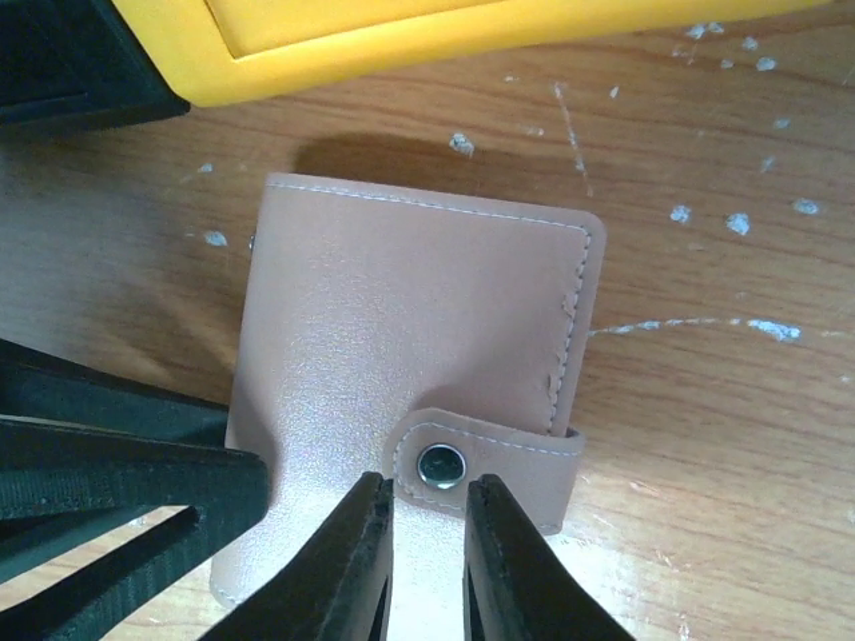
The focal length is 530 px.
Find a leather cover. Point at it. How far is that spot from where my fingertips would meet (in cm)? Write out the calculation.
Where the fingertips would meet: pixel (435, 496), depth: about 9.6 cm
Leather cover: pixel (417, 319), depth: about 10.9 cm
Forward = object depth - fingertip depth = 10.9 - 9.6 = 1.3 cm
Right of the fingertips: about -0.3 cm
Down from the fingertips: about -3.2 cm
Distance = sqrt(forward^2 + right^2 + down^2) = sqrt(1.3^2 + (-0.3)^2 + (-3.2)^2) = 3.5 cm
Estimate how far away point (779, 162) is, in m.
0.112
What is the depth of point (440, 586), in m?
0.118
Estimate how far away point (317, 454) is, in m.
0.116
